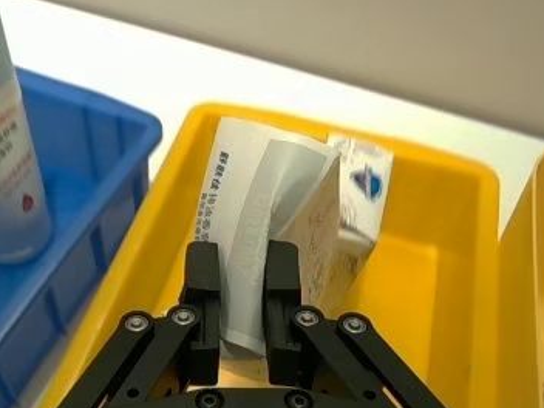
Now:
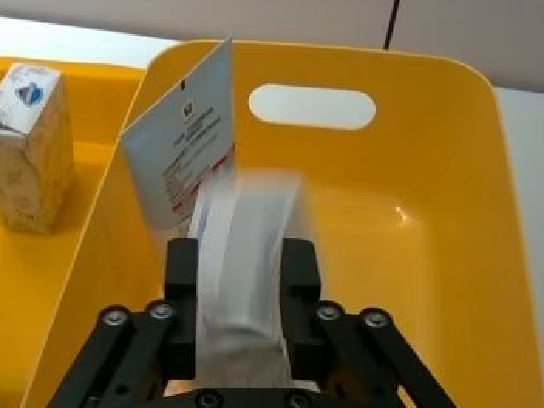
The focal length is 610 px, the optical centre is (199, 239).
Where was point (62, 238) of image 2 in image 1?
hidden
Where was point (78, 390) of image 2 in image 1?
on the gripper
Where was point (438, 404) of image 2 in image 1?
on the gripper
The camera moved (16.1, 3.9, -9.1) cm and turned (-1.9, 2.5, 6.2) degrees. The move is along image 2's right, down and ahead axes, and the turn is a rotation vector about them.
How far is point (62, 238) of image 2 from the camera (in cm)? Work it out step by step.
Same point in image 1: hidden, so can't triangulate
Depth ≈ 43.9 cm
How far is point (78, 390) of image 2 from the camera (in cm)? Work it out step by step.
Same point in image 1: it moves with the camera, so can't triangulate
Depth ≈ 14.1 cm
